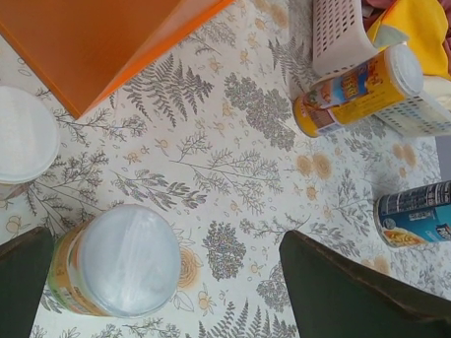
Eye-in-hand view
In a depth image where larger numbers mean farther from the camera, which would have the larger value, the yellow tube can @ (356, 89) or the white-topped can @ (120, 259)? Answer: the yellow tube can
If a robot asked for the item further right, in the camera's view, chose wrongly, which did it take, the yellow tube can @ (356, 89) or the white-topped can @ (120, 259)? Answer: the white-topped can
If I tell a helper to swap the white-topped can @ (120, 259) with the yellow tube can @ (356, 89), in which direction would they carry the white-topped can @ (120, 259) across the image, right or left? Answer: right
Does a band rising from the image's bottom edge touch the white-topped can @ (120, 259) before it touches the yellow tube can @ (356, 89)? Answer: yes
